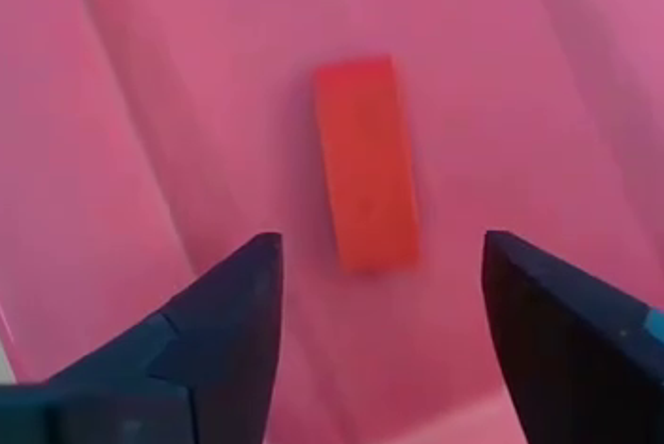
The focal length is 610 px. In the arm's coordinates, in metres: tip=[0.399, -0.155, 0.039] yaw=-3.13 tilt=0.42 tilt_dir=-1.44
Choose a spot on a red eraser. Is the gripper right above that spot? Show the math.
Red eraser: at (361, 112)
Spot straight below the gripper: (386, 239)
Error right in the image ≈ -0.007 m
Error up in the image ≈ 0.030 m
Image right, in the arm's axes = (cos(yaw), sin(yaw)) = (cos(-3.13), sin(-3.13)) = (-1.000, -0.012)
Image up, in the arm's axes = (-sin(yaw), cos(yaw)) = (0.012, -1.000)
Move = error right × image right + error up × image up = -0.007 × (-1.000, -0.012) + 0.030 × (0.012, -1.000) = (0.007, -0.030) m
New position = tip + move = (0.399, -0.155) + (0.007, -0.030) = (0.406, -0.185) m
Length of the move = √(0.007² + (-0.030)²) = 0.031 m
Lined up (within 0.02 m)? 0.031 ≥ 0.02, so no
